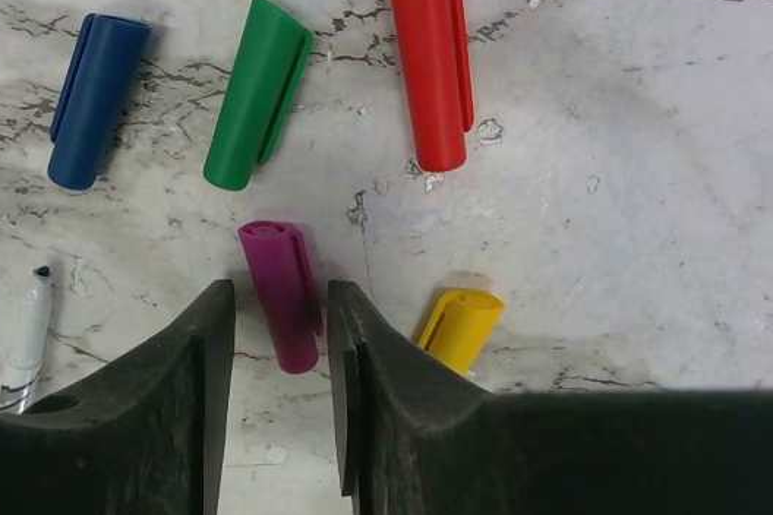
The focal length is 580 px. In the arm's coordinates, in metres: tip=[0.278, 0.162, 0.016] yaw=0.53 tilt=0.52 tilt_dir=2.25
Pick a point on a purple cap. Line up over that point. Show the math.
Purple cap: pixel (273, 246)
Where the gripper would land: (280, 291)
Offset right in the image ≈ -0.001 m
Offset up in the image ≈ 0.017 m
Image right, in the arm's axes = (cos(yaw), sin(yaw)) = (cos(0.53), sin(0.53)) = (0.863, 0.506)
Image up, in the arm's axes = (-sin(yaw), cos(yaw)) = (-0.506, 0.863)
Move = offset right × image right + offset up × image up = -0.001 × (0.863, 0.506) + 0.017 × (-0.506, 0.863) = (-0.009, 0.014) m
Goal = tip + move = (0.278, 0.162) + (-0.009, 0.014) = (0.269, 0.176) m
Distance to move = √((-0.009)² + 0.014²) = 0.017 m
Already lined up (within 0.02 m)? 0.017 < 0.02, so yes
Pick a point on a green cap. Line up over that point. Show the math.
Green cap: pixel (277, 43)
Where the gripper would land: (280, 291)
Offset right in the image ≈ 0.001 m
Offset up in the image ≈ 0.062 m
Image right, in the arm's axes = (cos(yaw), sin(yaw)) = (cos(0.53), sin(0.53)) = (0.863, 0.506)
Image up, in the arm's axes = (-sin(yaw), cos(yaw)) = (-0.506, 0.863)
Move = offset right × image right + offset up × image up = 0.001 × (0.863, 0.506) + 0.062 × (-0.506, 0.863) = (-0.031, 0.054) m
Goal = tip + move = (0.278, 0.162) + (-0.031, 0.054) = (0.247, 0.216) m
Distance to move = √((-0.031)² + 0.054²) = 0.062 m
Already lined up (within 0.02 m)? 0.062 ≥ 0.02, so no
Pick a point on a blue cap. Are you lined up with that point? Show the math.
Blue cap: pixel (110, 43)
Where the gripper would land: (280, 291)
Offset right in the image ≈ -0.034 m
Offset up in the image ≈ 0.061 m
Image right, in the arm's axes = (cos(yaw), sin(yaw)) = (cos(0.53), sin(0.53)) = (0.863, 0.506)
Image up, in the arm's axes = (-sin(yaw), cos(yaw)) = (-0.506, 0.863)
Move = offset right × image right + offset up × image up = -0.034 × (0.863, 0.506) + 0.061 × (-0.506, 0.863) = (-0.060, 0.035) m
Goal = tip + move = (0.278, 0.162) + (-0.060, 0.035) = (0.218, 0.197) m
Distance to move = √((-0.060)² + 0.035²) = 0.069 m
Lined up (within 0.02 m)? 0.069 ≥ 0.02, so no
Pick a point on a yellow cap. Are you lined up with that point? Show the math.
Yellow cap: pixel (466, 313)
Where the gripper would land: (280, 291)
Offset right in the image ≈ 0.046 m
Offset up in the image ≈ -0.002 m
Image right, in the arm's axes = (cos(yaw), sin(yaw)) = (cos(0.53), sin(0.53)) = (0.863, 0.506)
Image up, in the arm's axes = (-sin(yaw), cos(yaw)) = (-0.506, 0.863)
Move = offset right × image right + offset up × image up = 0.046 × (0.863, 0.506) + (-0.002) × (-0.506, 0.863) = (0.041, 0.022) m
Goal = tip + move = (0.278, 0.162) + (0.041, 0.022) = (0.319, 0.184) m
Distance to move = √(0.041² + 0.022²) = 0.047 m
Lined up (within 0.02 m)? 0.047 ≥ 0.02, so no
